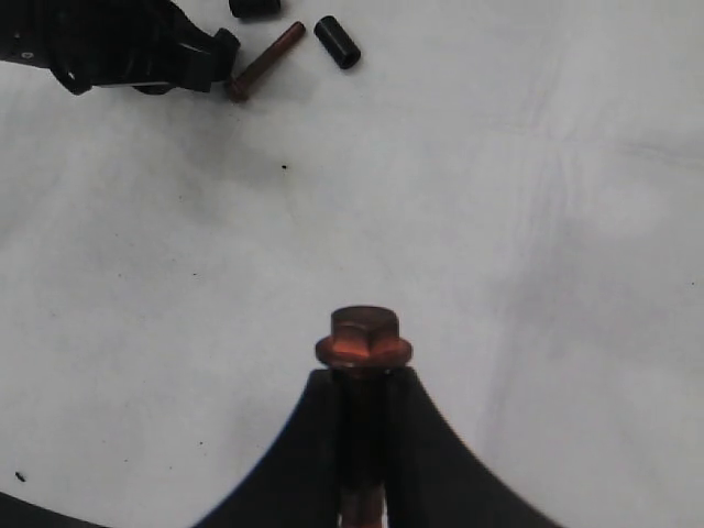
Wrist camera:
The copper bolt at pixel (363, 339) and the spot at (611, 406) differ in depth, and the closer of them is the copper bolt at pixel (363, 339).
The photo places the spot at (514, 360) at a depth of 33.7 centimetres.
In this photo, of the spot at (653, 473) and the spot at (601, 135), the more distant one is the spot at (601, 135).
